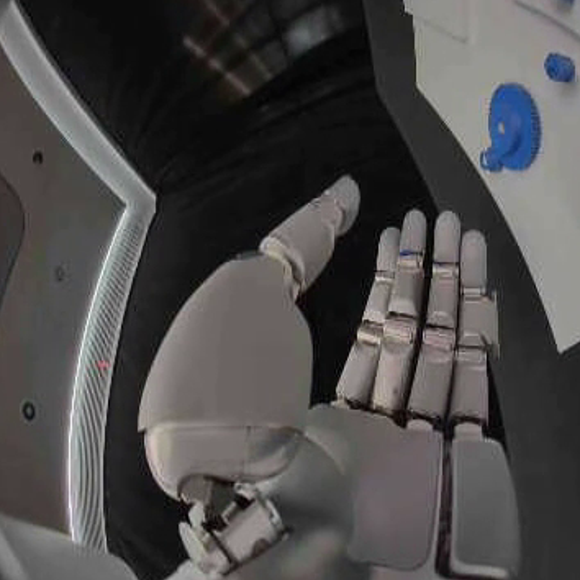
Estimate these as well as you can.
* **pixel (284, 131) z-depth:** 1.382 metres.
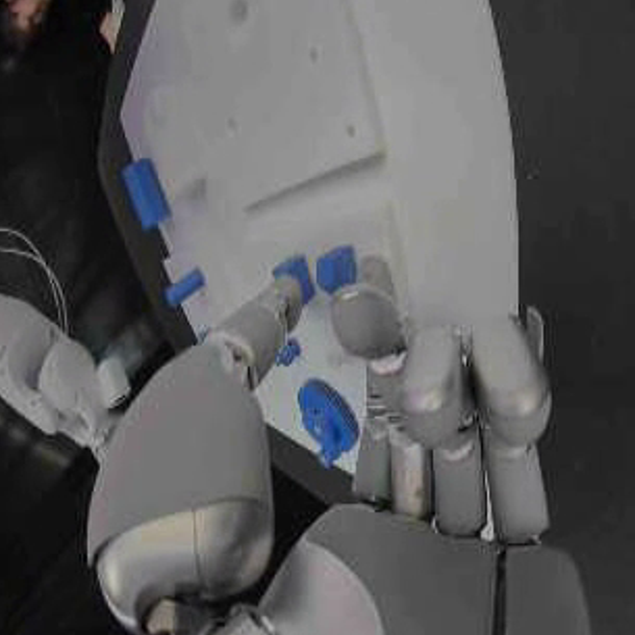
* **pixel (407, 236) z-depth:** 0.118 metres.
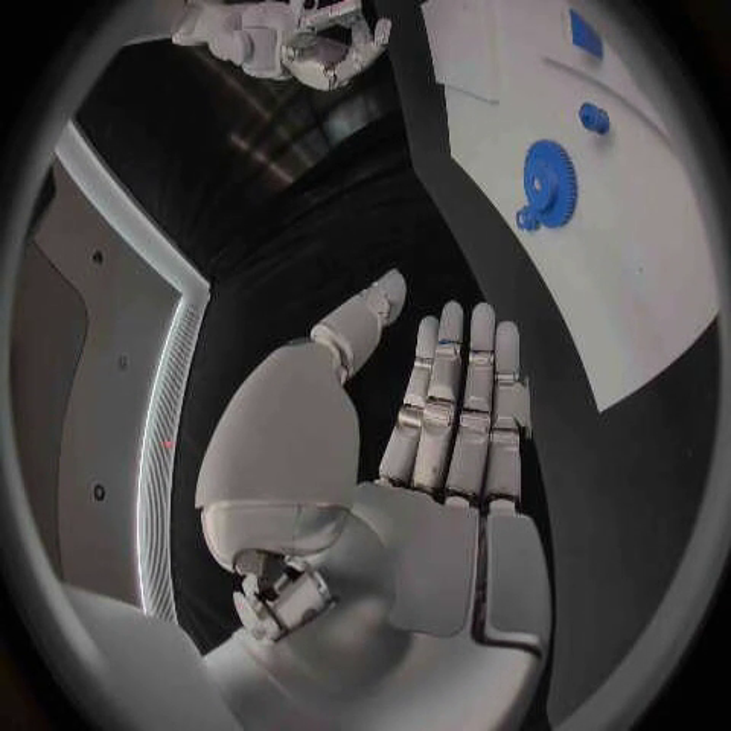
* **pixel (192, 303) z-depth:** 1.379 metres.
